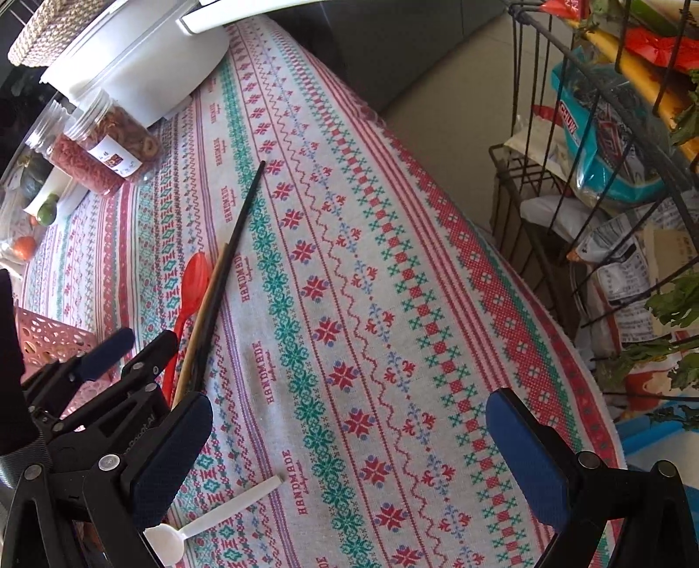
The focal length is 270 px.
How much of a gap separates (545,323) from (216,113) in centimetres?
36.9

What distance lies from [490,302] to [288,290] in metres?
0.125

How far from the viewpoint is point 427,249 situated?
0.613ft

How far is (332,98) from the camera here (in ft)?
0.833

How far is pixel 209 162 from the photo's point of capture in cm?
27.2

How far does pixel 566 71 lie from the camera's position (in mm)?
131

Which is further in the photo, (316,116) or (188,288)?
(316,116)

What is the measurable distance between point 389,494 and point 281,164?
0.248 meters

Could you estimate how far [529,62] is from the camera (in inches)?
24.51

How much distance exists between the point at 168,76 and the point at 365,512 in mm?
454

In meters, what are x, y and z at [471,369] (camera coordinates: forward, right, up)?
(0.159, 0.064, -0.040)

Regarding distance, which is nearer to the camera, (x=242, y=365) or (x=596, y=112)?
(x=596, y=112)

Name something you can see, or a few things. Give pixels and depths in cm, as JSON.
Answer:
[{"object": "small white spoon", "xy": [210, 522], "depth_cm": 16.9}, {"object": "red spoon", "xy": [190, 284], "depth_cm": 22.5}]

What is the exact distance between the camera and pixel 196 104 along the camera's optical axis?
0.315m

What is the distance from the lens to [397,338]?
6.96 inches

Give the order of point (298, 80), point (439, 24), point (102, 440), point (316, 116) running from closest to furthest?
1. point (102, 440)
2. point (316, 116)
3. point (298, 80)
4. point (439, 24)

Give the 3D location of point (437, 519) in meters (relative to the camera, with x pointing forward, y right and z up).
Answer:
(0.137, 0.046, -0.122)

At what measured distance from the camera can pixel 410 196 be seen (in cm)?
20.1
